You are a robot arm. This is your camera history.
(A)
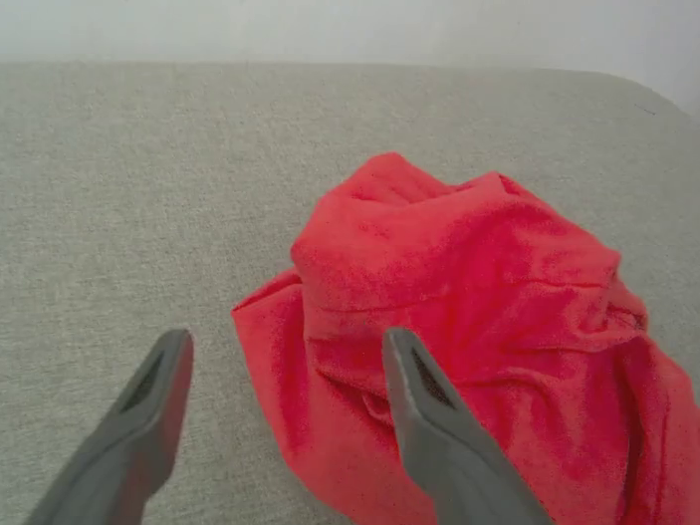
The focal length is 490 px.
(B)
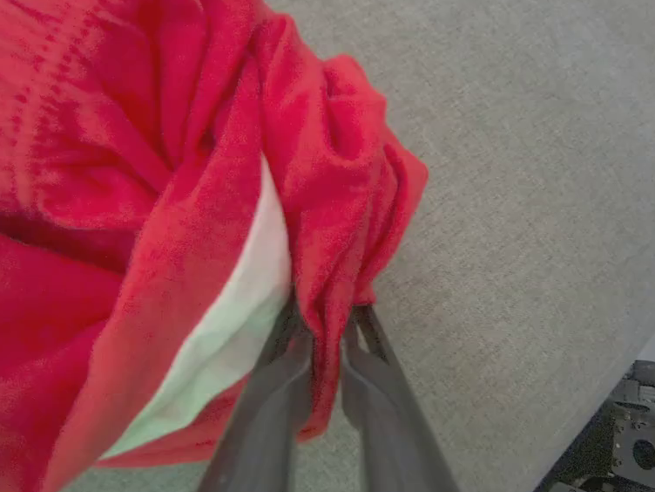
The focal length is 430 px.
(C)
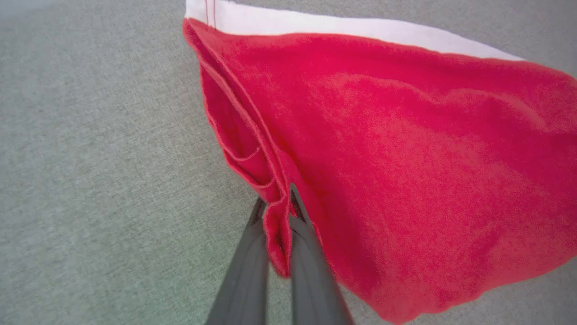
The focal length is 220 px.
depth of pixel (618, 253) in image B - 18.3 centimeters
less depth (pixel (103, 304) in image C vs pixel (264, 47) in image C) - Pixel (103, 304) in image C
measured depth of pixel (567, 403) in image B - 16.0 centimeters
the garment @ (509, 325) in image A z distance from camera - 14.0 centimeters
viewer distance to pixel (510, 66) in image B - 19.8 centimeters
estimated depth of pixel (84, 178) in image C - 11.1 centimeters
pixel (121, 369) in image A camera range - 17.2 centimeters
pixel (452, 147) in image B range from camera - 17.4 centimeters
